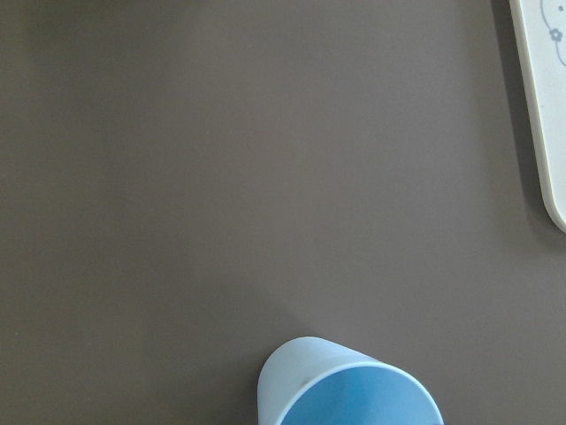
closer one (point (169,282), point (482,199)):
Point (169,282)
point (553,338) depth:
28.0 centimeters
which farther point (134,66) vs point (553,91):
Point (553,91)
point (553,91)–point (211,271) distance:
26.4 centimeters
